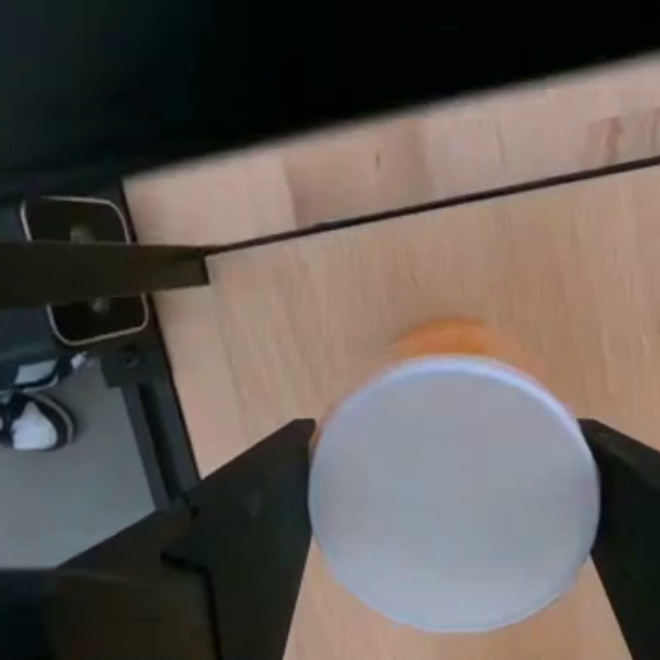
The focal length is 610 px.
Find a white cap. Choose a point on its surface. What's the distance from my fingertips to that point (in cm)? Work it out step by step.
Where the fingertips would meet: at (451, 442), depth ≈ 10.9 cm
White cap: at (452, 488), depth ≈ 9.0 cm
Forward = object depth - fingertip depth = 9.0 - 10.9 = -1.9 cm
Right of the fingertips ≈ -0.2 cm
Down from the fingertips ≈ 0.4 cm
Total distance = sqrt(forward^2 + right^2 + down^2) = sqrt((-1.9)^2 + (-0.2)^2 + 0.4^2) = 2.0 cm
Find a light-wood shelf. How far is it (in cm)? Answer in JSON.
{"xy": [642, 261], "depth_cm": 14.4}
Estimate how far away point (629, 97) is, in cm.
17.8
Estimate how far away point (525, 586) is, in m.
0.092
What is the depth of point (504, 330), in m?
0.151
